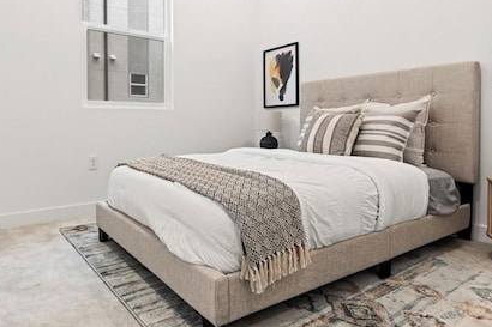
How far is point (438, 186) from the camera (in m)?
2.453
